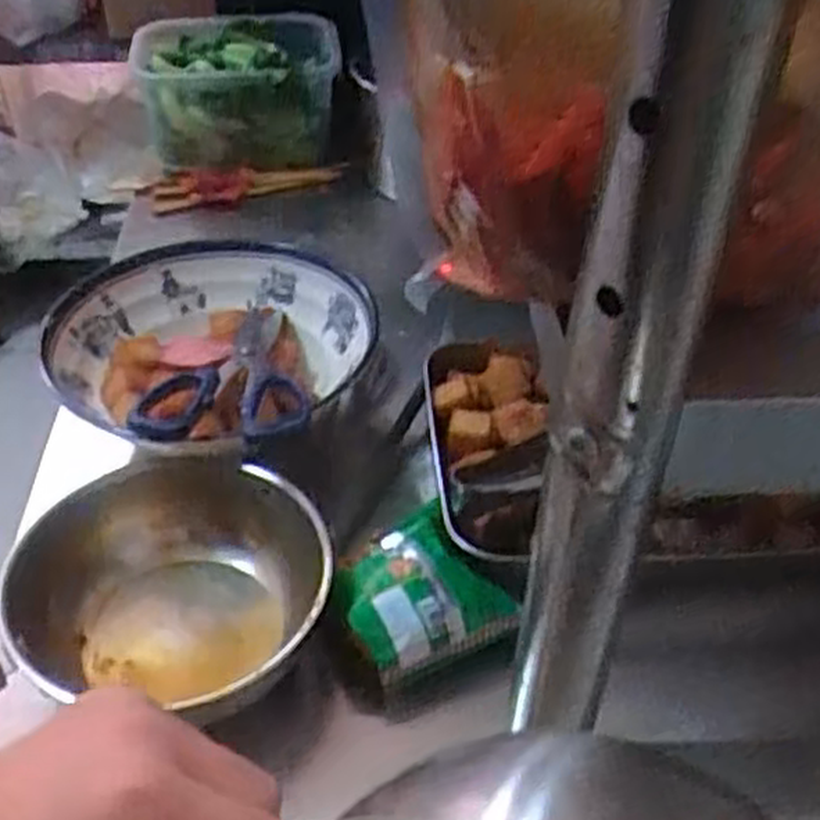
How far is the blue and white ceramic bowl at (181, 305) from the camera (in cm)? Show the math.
Endpoints: (47, 383), (370, 290)
Actual size ≈ 21.4 cm
Size in the image = sqrt((370 - 47)^2 + (383 - 290)^2) = 336 px
Focal length ≈ 940 px
Depth = focal length * actual size / size in the image = 940 * 21.4 / 336 = 59.9 cm
